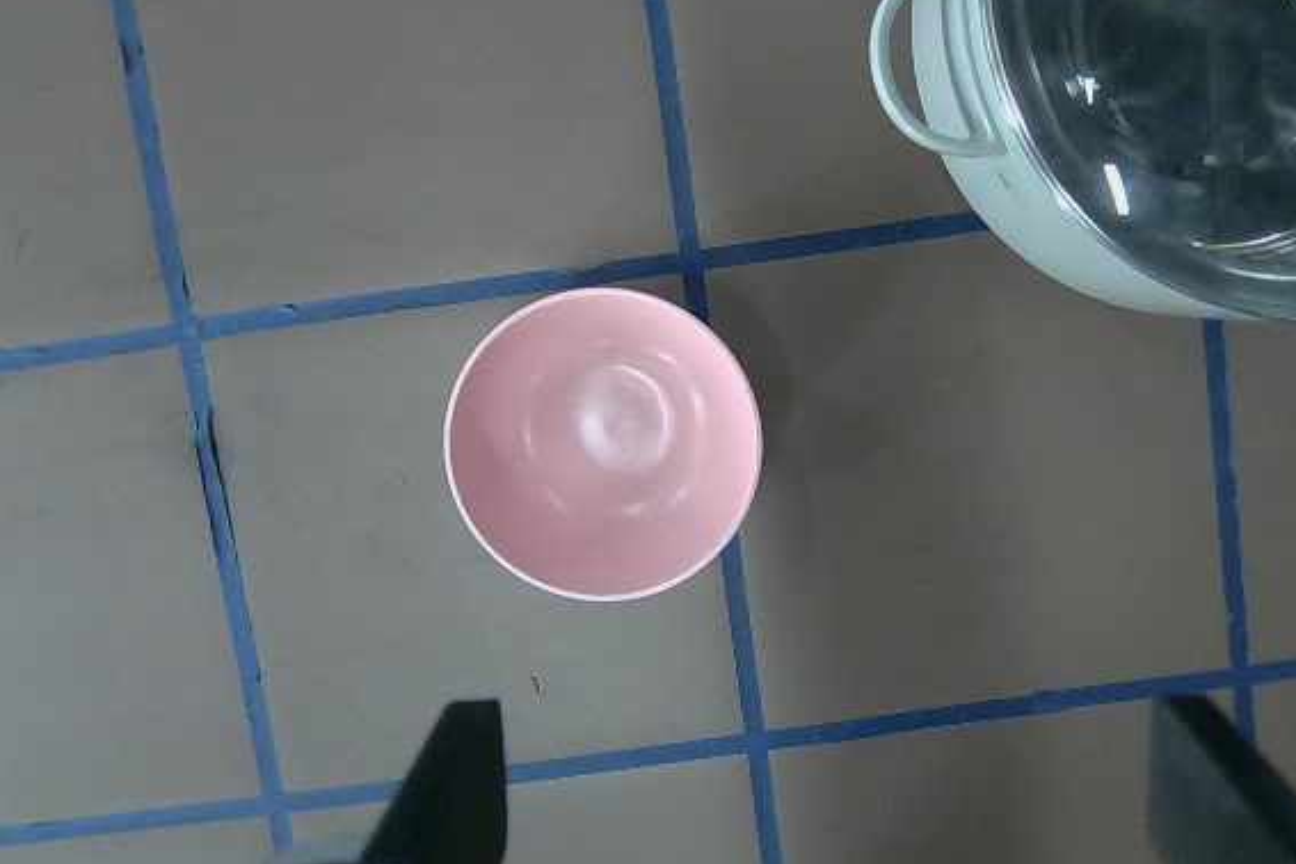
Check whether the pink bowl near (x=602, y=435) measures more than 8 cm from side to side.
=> yes
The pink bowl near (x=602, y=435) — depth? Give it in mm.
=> 496
